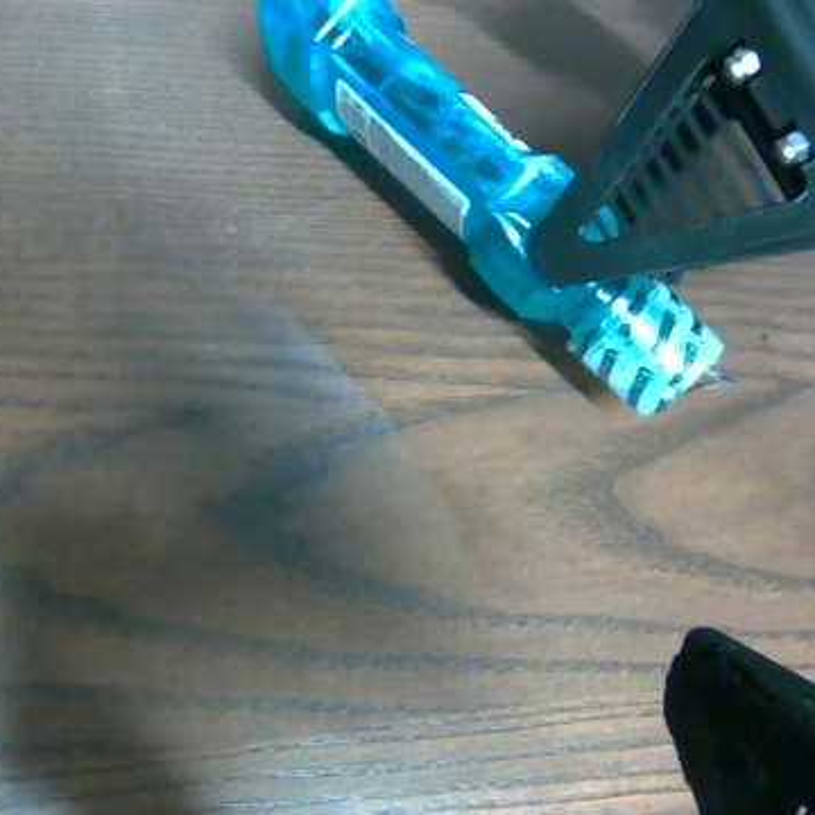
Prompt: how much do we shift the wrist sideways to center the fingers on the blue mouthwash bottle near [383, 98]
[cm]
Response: 2.2cm right, approximately.

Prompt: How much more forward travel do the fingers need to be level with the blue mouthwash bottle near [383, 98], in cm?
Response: The blue mouthwash bottle near [383, 98]: 17.7cm.

